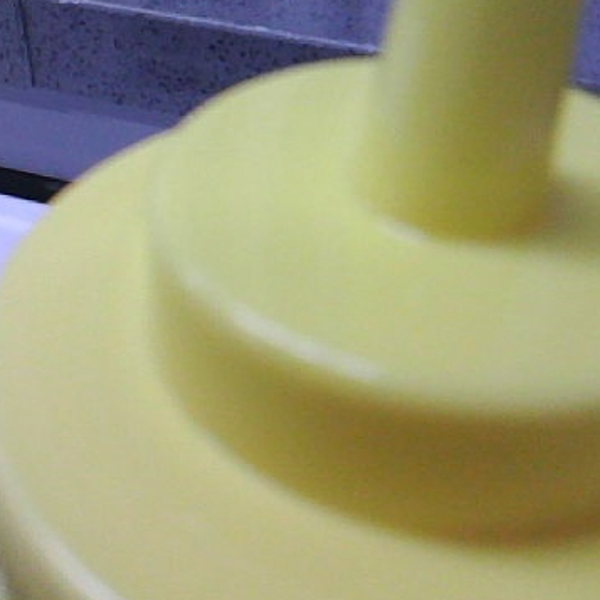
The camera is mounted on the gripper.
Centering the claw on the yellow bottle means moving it 5 millimetres right and 47 millimetres up.
